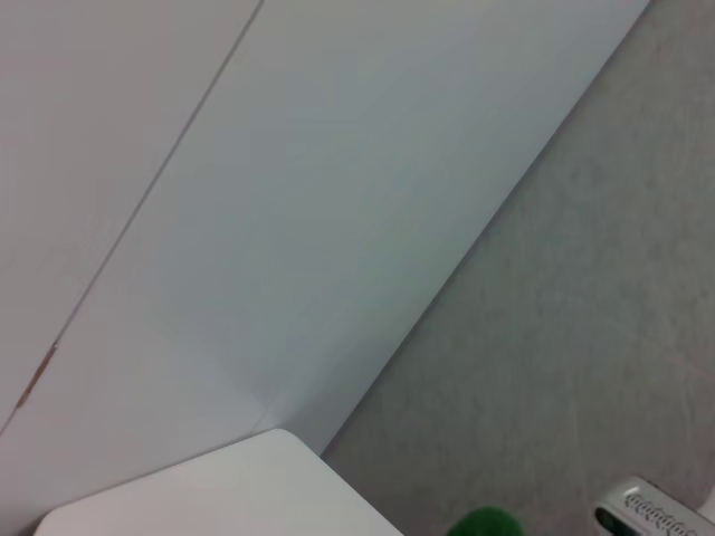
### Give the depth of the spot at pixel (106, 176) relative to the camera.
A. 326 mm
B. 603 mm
A. 326 mm

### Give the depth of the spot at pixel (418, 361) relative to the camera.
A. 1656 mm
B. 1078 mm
B. 1078 mm

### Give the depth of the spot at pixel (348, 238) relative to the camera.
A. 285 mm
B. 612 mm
B. 612 mm

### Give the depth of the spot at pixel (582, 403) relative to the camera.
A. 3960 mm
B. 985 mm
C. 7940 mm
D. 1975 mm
B. 985 mm

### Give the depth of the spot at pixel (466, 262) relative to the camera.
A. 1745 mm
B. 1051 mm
B. 1051 mm

